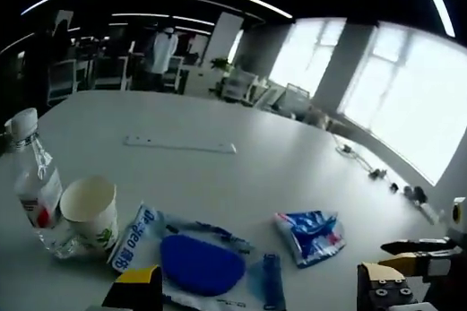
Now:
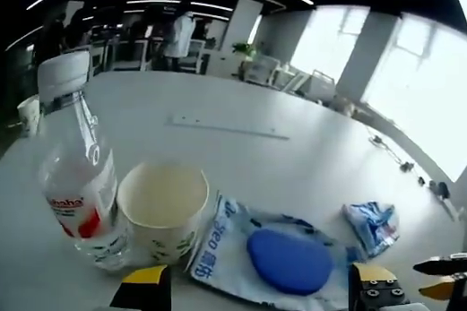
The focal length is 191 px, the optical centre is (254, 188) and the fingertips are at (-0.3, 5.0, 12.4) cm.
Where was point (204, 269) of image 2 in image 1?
[122, 262]
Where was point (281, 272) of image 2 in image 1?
[185, 272]
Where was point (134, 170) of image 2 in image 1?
[72, 184]
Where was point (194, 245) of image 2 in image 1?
[116, 242]
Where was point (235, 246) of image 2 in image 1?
[150, 246]
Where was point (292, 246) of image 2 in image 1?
[203, 252]
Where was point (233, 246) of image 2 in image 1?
[149, 246]
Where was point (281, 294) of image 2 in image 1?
[183, 292]
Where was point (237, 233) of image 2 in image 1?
[154, 236]
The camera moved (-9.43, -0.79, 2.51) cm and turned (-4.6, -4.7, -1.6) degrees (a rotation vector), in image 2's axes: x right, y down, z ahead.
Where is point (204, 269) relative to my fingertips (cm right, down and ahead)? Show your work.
In image 1: (122, 262)
Lens distortion: too large to triangulate
Depth by eye ≈ 16.2 cm
Right of the camera ≈ -4.7 cm
Down from the camera ≈ 7.6 cm
Offset = (right, down, depth) - fingertips = (-4.7, 7.6, 16.2) - (-0.3, 5.0, 12.4) = (-4.4, 2.6, 3.8) cm
Is that point where the fingertips would close? no
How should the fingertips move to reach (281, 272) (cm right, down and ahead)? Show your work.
In image 1: (185, 272)
Lens distortion: too large to triangulate
Depth by eye ≈ 18.4 cm
Right of the camera ≈ 2.9 cm
Down from the camera ≈ 8.7 cm
Offset = (right, down, depth) - fingertips = (2.9, 8.7, 18.4) - (-0.3, 5.0, 12.4) = (3.2, 3.7, 6.0) cm
Is that point where the fingertips would close? no
